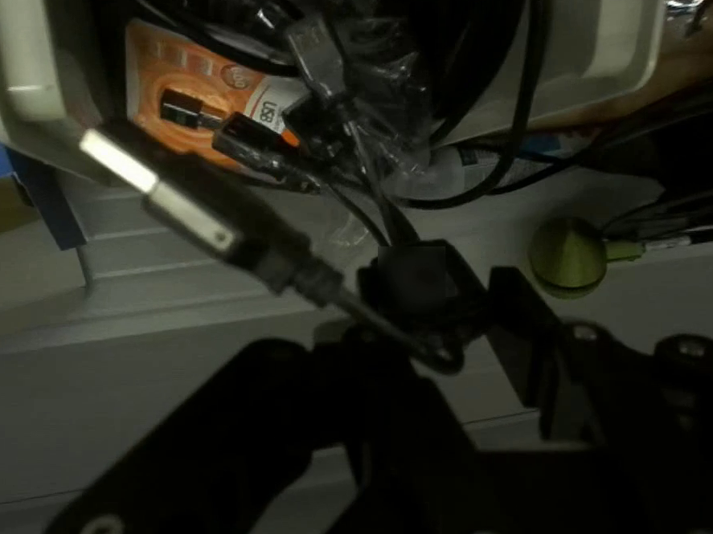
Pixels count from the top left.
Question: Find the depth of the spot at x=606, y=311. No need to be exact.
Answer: I'd say 50 centimeters.

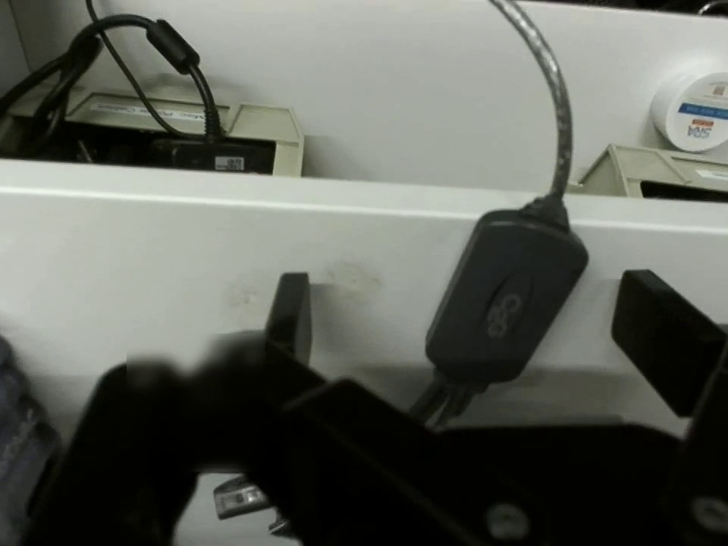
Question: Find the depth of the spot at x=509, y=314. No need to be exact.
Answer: I'd say 16 centimeters.

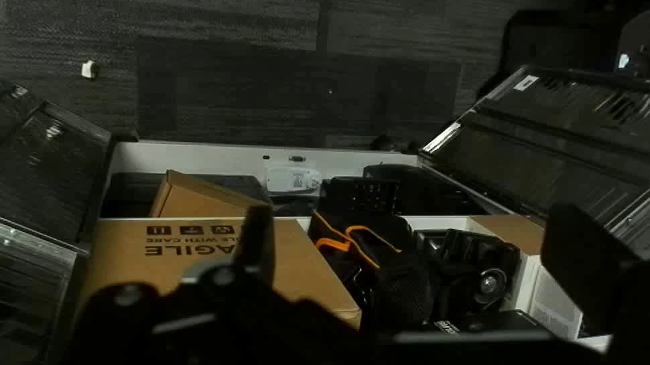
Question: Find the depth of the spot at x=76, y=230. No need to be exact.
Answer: I'd say 62 centimeters.

